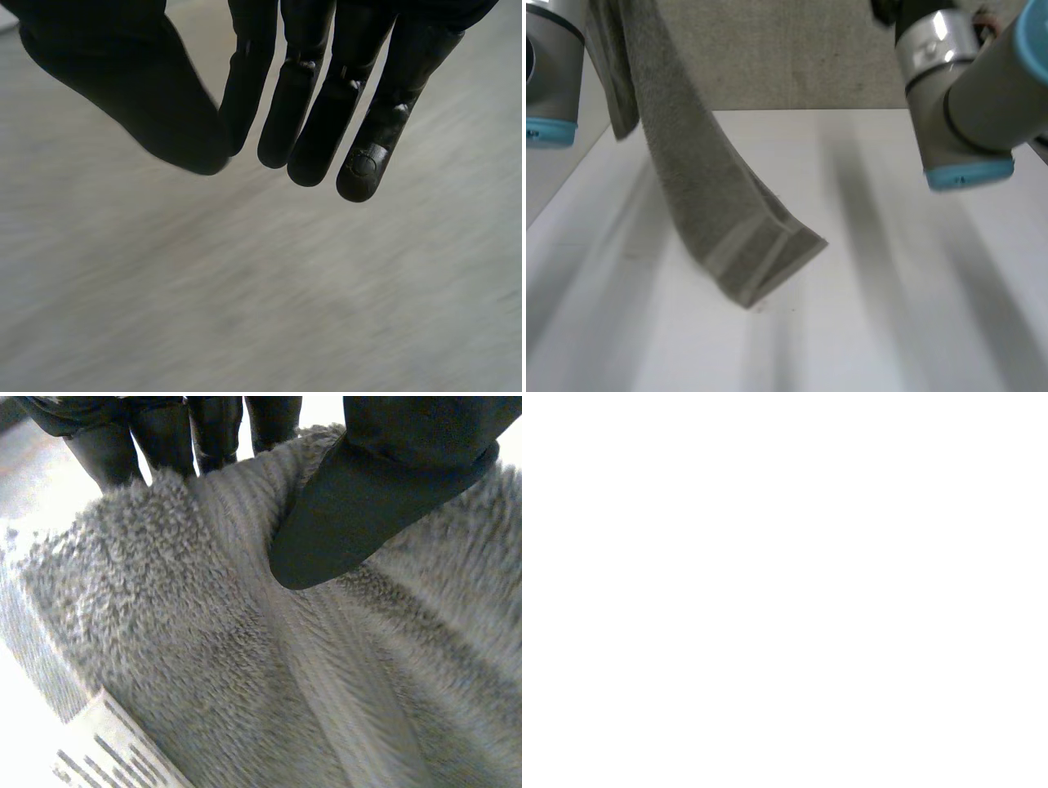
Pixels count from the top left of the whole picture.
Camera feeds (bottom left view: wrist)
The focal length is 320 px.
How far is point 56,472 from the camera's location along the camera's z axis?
92.8 centimetres
